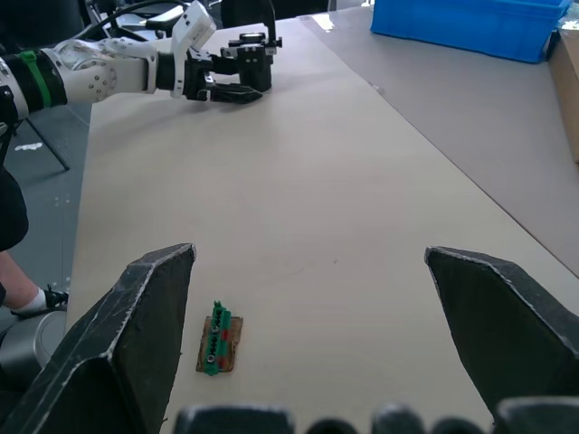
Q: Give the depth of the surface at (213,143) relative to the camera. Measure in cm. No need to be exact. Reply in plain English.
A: 43 centimetres or so.
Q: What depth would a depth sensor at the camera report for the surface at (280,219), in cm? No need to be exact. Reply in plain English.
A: Its depth is about 34 centimetres.
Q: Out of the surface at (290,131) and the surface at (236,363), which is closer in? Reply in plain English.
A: The surface at (236,363) is in front.
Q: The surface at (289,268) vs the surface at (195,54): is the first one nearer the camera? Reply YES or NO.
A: YES
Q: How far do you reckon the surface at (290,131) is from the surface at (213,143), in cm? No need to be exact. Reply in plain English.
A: ~9 centimetres
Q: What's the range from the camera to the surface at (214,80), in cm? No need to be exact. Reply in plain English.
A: The depth is 47 centimetres.
